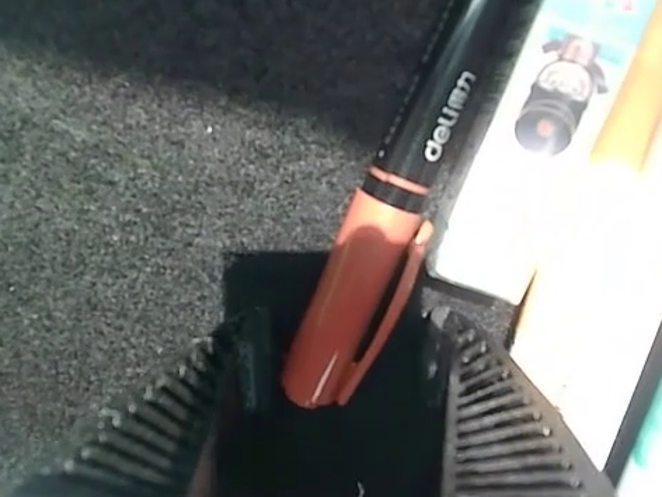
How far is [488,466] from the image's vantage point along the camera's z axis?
0.295ft

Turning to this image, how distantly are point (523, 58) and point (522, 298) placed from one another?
46mm

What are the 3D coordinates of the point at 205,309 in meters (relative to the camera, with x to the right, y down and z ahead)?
(-0.027, 0.013, 0.134)

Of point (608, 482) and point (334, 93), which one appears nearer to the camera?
point (608, 482)

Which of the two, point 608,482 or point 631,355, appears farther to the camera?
point 631,355

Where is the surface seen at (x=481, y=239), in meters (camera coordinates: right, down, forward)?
(0.028, -0.002, 0.118)

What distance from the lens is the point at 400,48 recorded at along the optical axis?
0.12m

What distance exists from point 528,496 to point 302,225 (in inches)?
2.61

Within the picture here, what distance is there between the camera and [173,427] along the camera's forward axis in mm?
96

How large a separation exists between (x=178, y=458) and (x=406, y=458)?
64 millimetres

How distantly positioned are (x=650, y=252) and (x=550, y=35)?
4.5 centimetres

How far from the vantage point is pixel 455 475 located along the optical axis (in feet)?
0.29

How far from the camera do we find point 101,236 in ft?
0.43

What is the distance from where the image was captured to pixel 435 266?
12.0cm

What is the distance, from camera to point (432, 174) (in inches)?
4.67

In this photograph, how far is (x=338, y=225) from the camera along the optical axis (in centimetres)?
12.9

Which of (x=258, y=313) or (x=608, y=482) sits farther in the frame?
(x=258, y=313)

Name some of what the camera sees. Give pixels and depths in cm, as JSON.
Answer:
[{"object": "orange pencil", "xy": [647, 70], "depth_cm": 11.2}, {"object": "red cap", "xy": [352, 275], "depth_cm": 12.2}]
